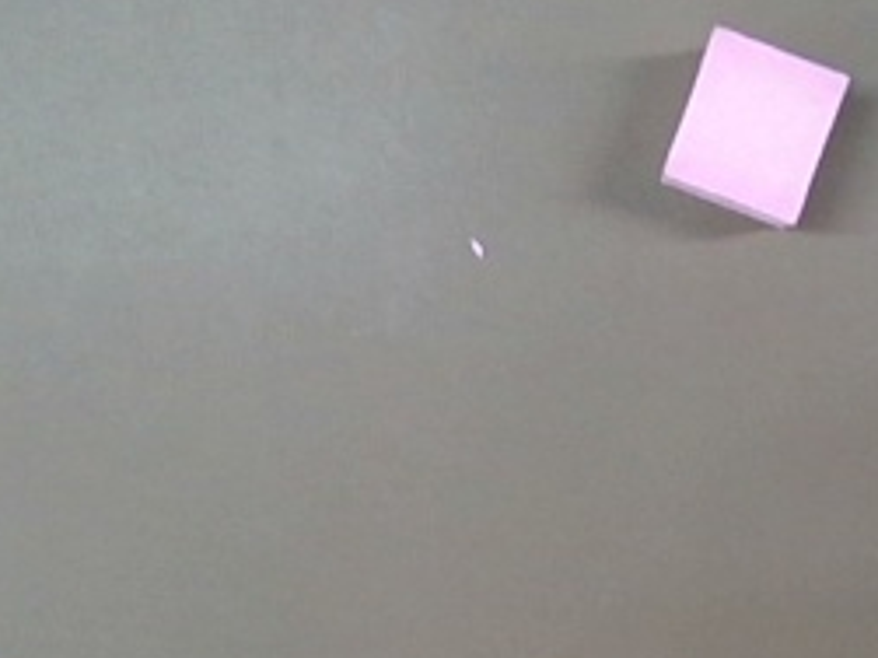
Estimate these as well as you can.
1. How wide is the pink block at (760, 113), for grasping purposes? I need it in m. Number only.
0.057
